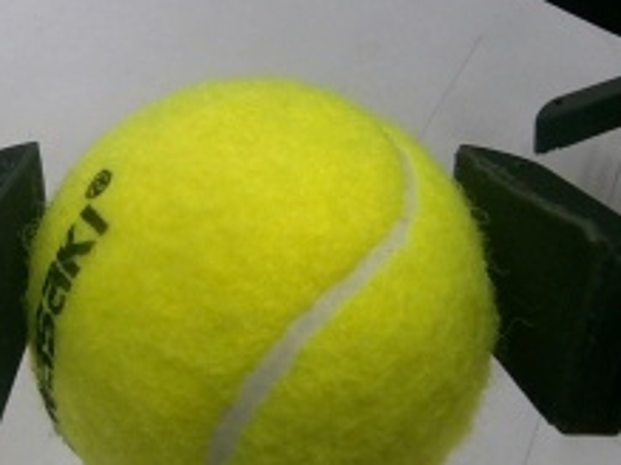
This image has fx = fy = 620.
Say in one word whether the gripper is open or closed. Open
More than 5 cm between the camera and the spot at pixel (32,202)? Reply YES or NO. YES.
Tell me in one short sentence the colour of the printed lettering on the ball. The lettering is black.
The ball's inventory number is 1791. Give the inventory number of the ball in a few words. Inventory number 1791
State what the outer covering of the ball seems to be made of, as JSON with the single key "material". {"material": "felt"}
